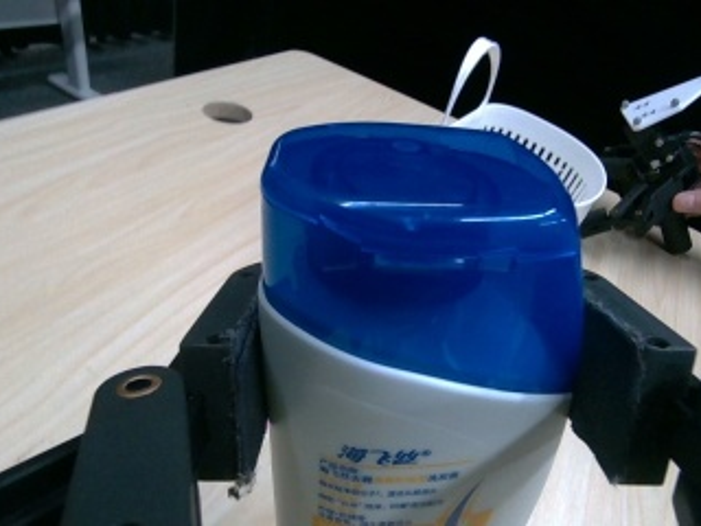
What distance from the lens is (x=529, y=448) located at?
0.080 metres

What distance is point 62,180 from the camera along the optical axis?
35.0 cm

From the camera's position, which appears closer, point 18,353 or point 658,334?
point 658,334

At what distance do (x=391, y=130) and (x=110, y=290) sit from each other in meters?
0.251

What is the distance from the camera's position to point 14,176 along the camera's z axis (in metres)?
0.342

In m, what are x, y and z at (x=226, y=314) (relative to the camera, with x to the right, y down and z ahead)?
(-0.020, 0.009, 0.079)

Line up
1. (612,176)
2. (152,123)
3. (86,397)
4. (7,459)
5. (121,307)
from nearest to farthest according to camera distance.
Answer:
1. (7,459)
2. (86,397)
3. (121,307)
4. (152,123)
5. (612,176)

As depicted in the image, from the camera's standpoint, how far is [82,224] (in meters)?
0.322

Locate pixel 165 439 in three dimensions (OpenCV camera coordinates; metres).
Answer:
(-0.022, 0.021, 0.057)

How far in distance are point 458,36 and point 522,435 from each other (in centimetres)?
124.9

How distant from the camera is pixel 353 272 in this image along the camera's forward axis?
0.066 metres

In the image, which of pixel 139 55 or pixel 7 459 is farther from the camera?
pixel 139 55

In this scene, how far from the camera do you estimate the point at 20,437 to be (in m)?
0.215

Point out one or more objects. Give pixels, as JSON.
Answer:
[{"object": "basket", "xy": [550, 154]}]

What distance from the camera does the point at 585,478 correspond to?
263 millimetres

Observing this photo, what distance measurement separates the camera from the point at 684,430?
67mm

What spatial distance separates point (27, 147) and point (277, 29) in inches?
51.77

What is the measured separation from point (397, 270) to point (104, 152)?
0.394 metres
